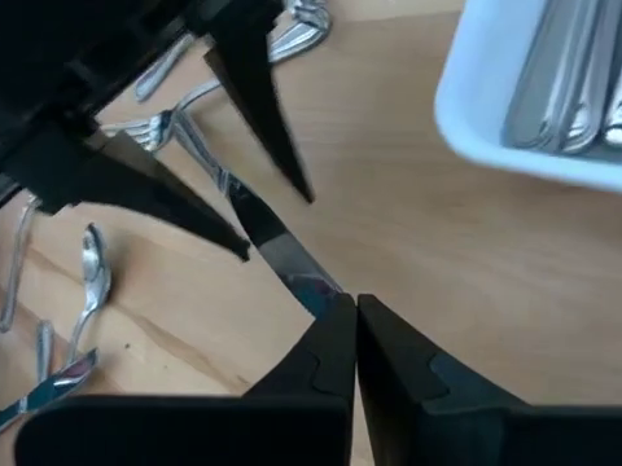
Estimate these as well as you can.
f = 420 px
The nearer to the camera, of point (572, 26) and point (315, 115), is point (572, 26).
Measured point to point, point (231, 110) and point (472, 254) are 0.17 m apart.
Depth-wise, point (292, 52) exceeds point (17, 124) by 0.11 m.
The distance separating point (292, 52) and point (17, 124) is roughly 0.15 m.
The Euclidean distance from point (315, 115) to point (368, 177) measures 0.05 m.
